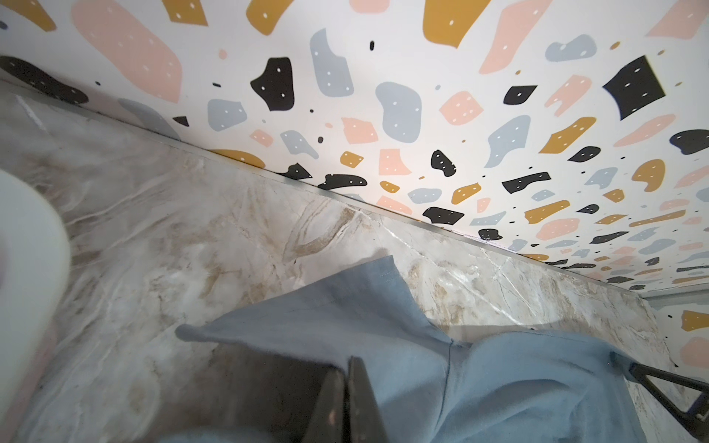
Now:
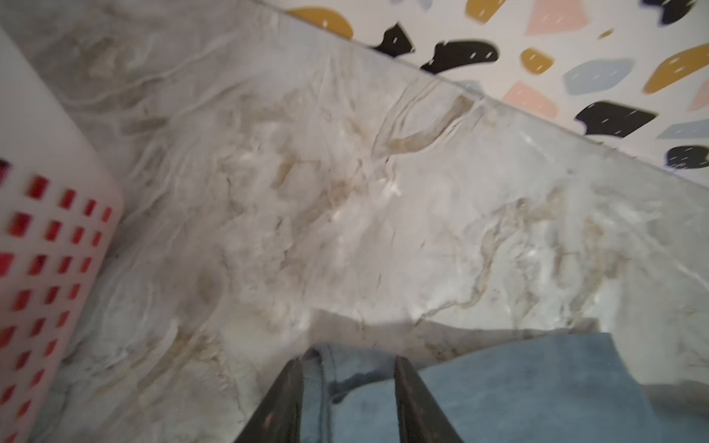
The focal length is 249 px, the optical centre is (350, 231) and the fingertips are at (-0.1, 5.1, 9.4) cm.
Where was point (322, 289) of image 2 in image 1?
[246, 376]
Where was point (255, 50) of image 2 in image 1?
[184, 188]
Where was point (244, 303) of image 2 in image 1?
[175, 404]
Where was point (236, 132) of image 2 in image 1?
[167, 255]
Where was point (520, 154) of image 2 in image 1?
[388, 245]
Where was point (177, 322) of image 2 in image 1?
[107, 438]
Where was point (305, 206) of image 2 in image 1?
[229, 308]
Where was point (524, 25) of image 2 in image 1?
[377, 171]
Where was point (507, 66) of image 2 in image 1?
[374, 188]
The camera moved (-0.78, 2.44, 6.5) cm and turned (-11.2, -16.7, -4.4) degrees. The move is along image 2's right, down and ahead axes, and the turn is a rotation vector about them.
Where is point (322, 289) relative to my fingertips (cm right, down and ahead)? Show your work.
In image 1: (246, 376)
Lens distortion: small, but non-square pixels can throw off triangulation
Estimated depth ≈ 14.5 cm
Right of the camera ≈ -1.6 cm
Down from the camera ≈ 3.2 cm
Offset = (right, down, depth) - fingertips = (-1.6, 3.2, 14.5) - (-0.1, 5.1, 9.4) = (-1.5, -1.9, 5.1) cm
Between the fingers? no
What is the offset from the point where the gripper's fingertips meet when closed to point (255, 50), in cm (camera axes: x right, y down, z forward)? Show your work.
In image 1: (184, 188)
Lens distortion: small, but non-square pixels can throw off triangulation
Estimated depth ≈ 16.0 cm
Right of the camera ≈ -6.1 cm
Down from the camera ≈ -10.9 cm
Offset = (right, down, depth) - fingertips = (-6.1, -10.9, 16.0) - (-0.1, 5.1, 9.4) = (-6.0, -16.0, 6.6) cm
Between the fingers? no
